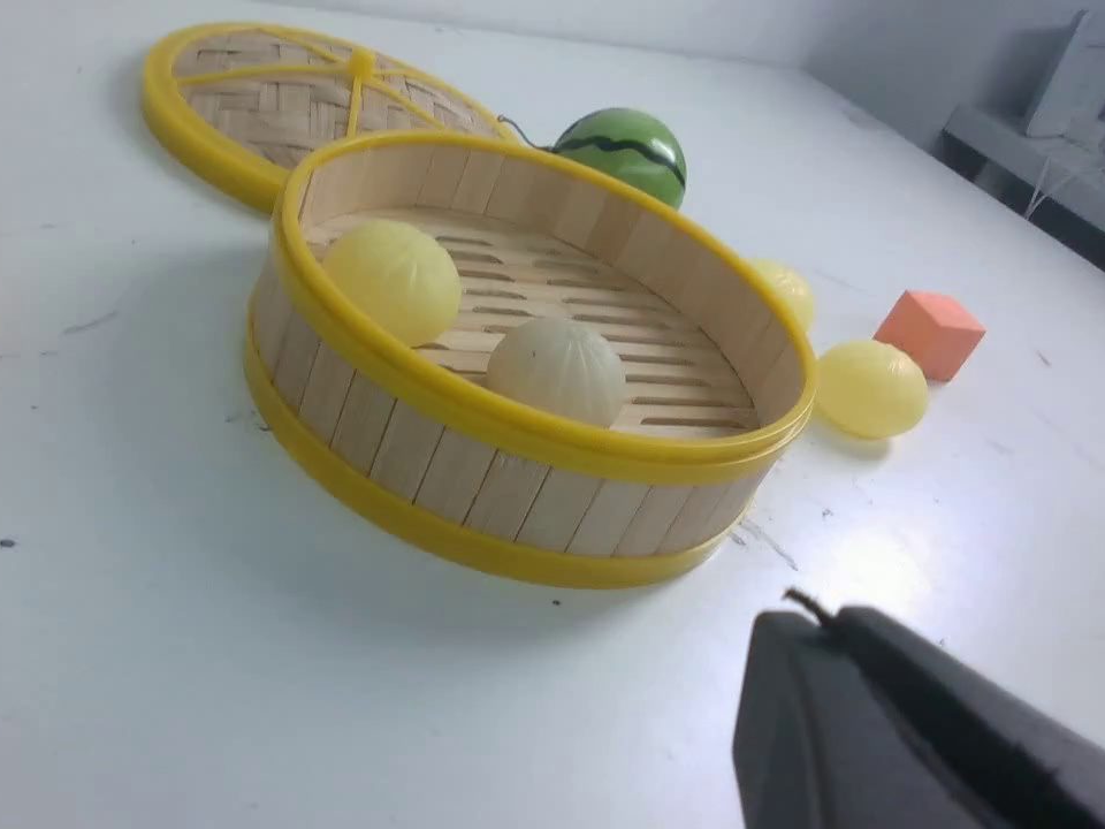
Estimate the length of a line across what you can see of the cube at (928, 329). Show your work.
Physical size ≈ 4.9 cm
Edges: (896, 304), (966, 359)
Apparent size = √((966 − 896)² + (359 − 304)²) = 89 px
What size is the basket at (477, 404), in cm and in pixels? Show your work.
Physical size ≈ 19.6 cm
Edges: (264, 262), (771, 465)
Apparent size = √((771 − 264)² + (465 − 262)²) = 546 px
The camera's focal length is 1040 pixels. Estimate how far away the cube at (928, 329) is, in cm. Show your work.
Depth = focal length × physical size ÷ apparent size = 1040 × 4.9 ÷ 89 = 57.3 cm
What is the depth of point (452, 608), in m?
0.345
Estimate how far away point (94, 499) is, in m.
0.332
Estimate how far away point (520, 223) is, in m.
0.510
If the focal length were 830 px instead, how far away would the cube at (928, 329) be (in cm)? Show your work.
Depth = focal length × physical size ÷ apparent size = 830 × 4.9 ÷ 89 = 45.7 cm
